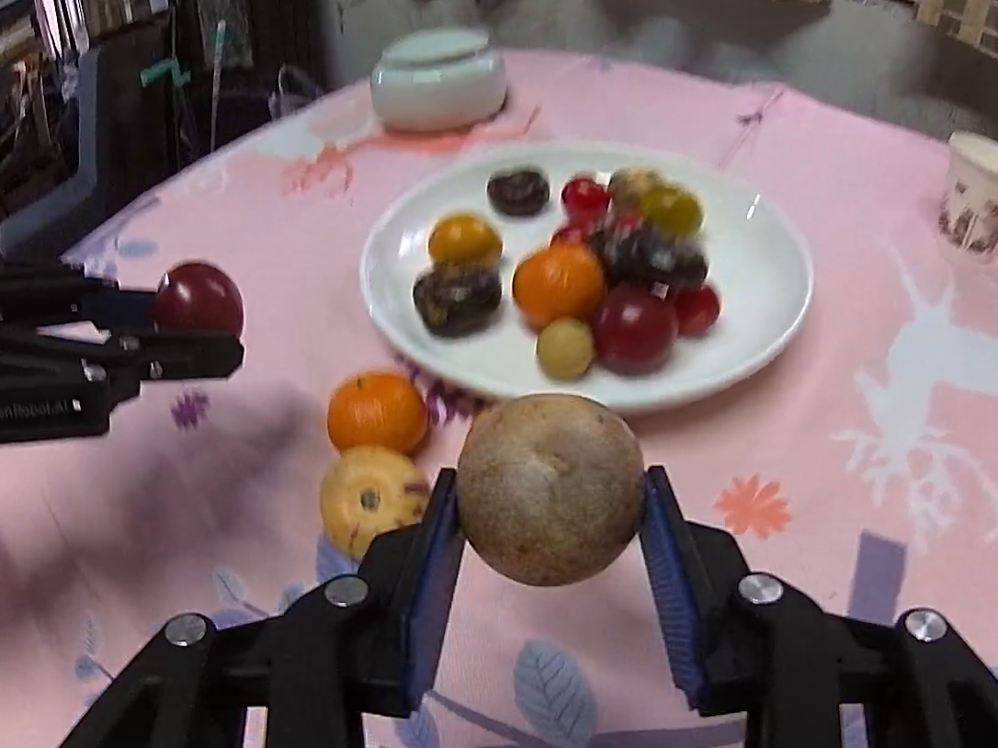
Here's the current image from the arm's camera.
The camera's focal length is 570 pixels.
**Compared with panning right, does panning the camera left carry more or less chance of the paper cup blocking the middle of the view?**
less

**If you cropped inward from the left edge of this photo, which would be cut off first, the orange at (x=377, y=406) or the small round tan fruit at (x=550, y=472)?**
the orange

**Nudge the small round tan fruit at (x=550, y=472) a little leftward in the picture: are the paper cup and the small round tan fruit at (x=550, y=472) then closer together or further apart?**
further apart

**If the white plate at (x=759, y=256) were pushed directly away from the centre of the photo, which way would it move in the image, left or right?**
right

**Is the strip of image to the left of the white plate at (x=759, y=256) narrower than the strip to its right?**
no

